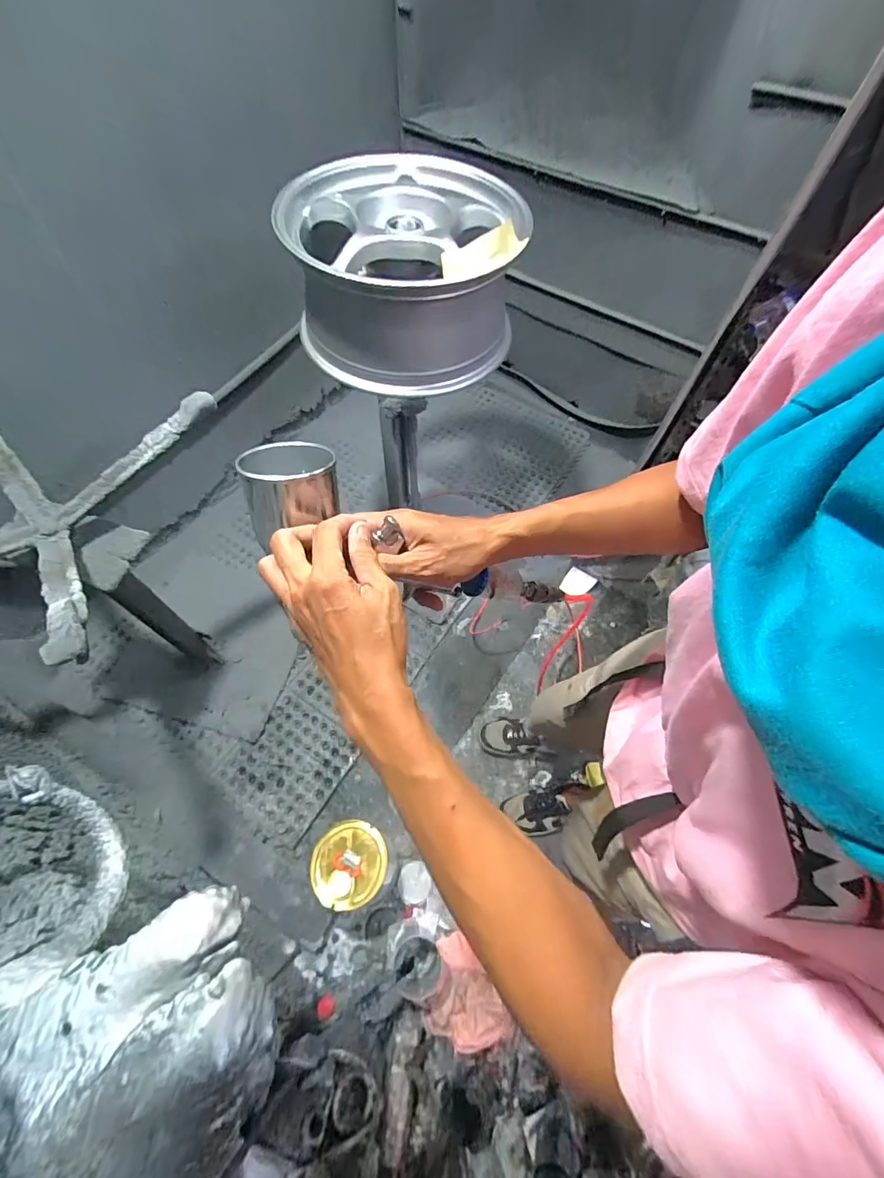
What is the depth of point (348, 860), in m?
0.961
